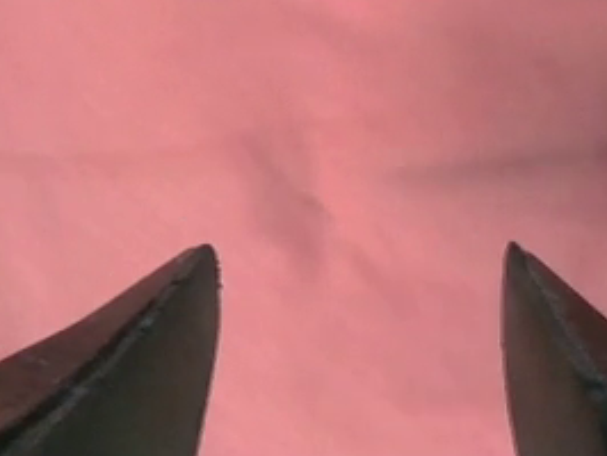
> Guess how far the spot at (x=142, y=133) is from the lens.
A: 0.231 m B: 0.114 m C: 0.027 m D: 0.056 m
A
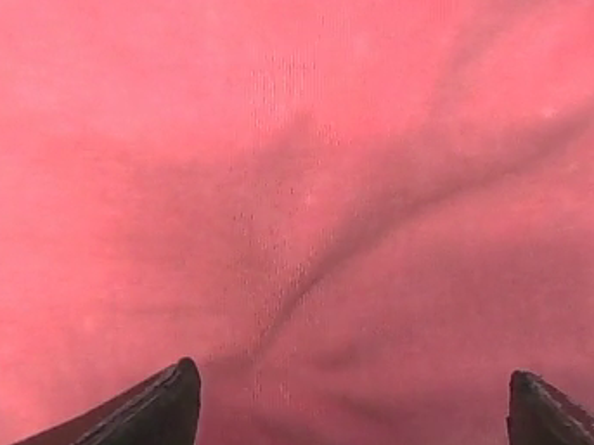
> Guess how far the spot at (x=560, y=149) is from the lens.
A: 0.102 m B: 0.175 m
B
